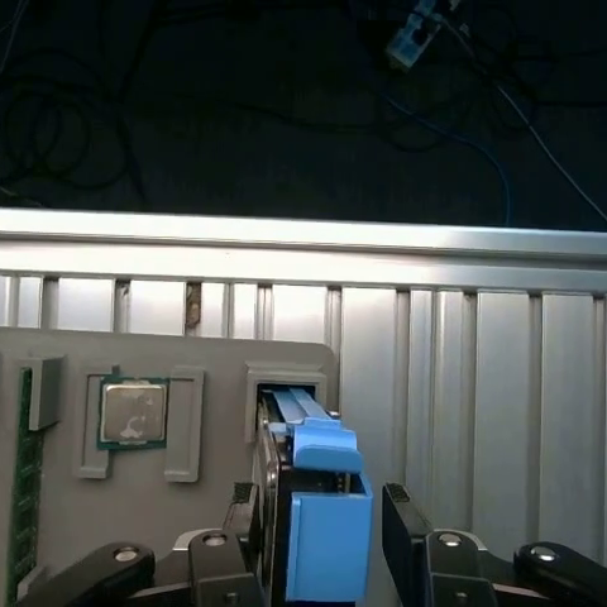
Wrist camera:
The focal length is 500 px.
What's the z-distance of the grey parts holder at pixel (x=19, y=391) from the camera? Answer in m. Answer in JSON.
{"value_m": 0.245}
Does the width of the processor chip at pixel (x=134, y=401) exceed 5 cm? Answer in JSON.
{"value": false}
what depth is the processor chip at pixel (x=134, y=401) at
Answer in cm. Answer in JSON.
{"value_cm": 26.0}
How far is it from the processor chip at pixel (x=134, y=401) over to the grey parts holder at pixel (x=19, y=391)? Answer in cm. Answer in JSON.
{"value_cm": 5.5}
